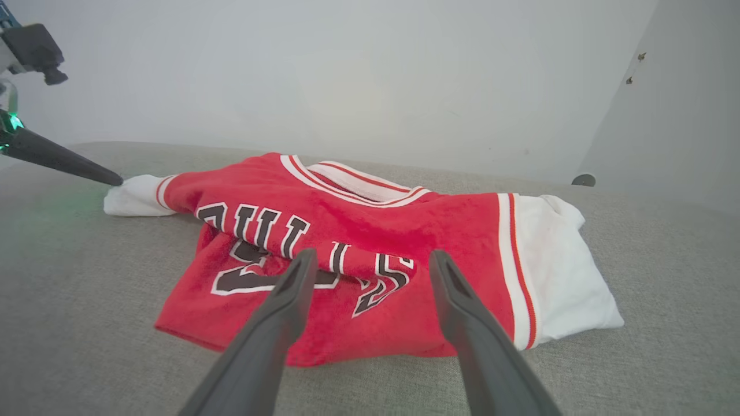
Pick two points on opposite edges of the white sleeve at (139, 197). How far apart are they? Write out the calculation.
True size ≈ 3.8 cm
Edge pixels: (139, 175), (139, 215)
Apparent size = 215 - 175 = 40 px
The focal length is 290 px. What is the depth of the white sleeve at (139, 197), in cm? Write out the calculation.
Depth = focal length * true size / apparent size = 290 * 3.8 / 40 = 27.6 cm
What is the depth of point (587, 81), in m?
0.432
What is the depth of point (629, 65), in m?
0.416
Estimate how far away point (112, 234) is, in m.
0.256
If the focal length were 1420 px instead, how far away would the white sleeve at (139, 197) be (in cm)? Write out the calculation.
Depth = focal length * true size / apparent size = 1420 * 3.8 / 40 = 134.9 cm
